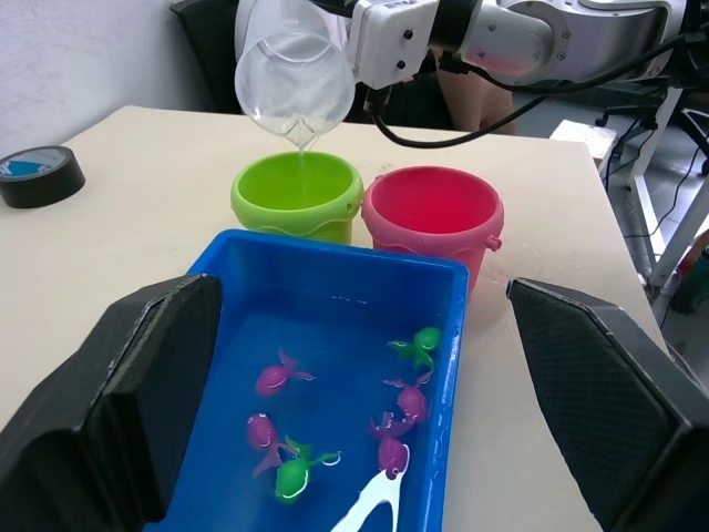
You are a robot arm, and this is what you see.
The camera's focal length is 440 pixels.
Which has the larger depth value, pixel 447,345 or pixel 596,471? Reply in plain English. It's pixel 447,345.
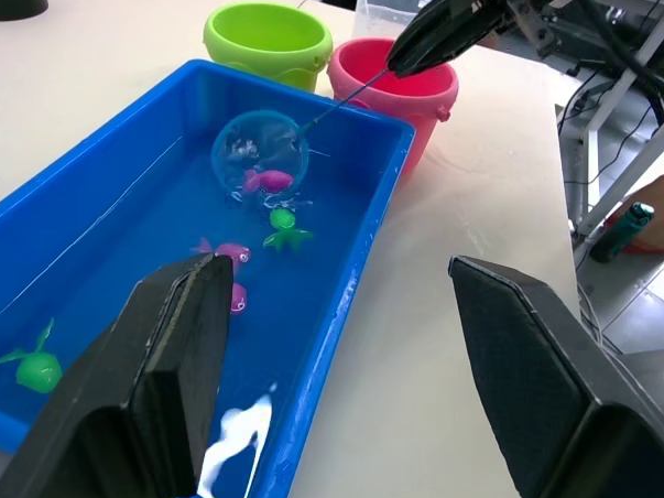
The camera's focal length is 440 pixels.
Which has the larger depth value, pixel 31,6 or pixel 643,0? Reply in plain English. It's pixel 643,0.
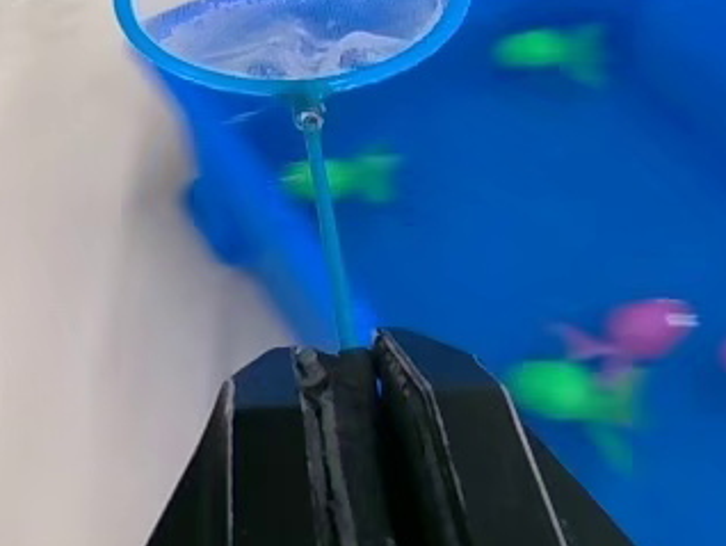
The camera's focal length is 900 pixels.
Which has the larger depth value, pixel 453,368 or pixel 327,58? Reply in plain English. It's pixel 327,58.
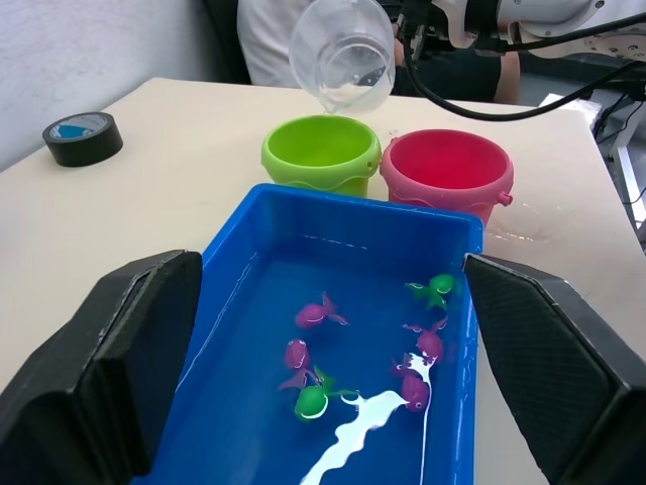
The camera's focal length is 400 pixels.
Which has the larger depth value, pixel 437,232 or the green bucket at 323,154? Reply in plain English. It's the green bucket at 323,154.
